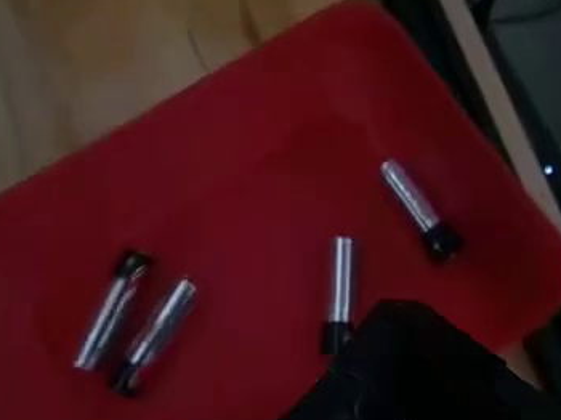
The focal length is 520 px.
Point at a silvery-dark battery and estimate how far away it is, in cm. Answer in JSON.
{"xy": [137, 263], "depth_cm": 21.6}
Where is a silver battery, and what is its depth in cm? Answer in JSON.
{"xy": [403, 186], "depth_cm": 22.8}
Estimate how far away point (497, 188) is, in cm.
20.7
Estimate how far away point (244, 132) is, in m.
0.24
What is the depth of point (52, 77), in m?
0.24
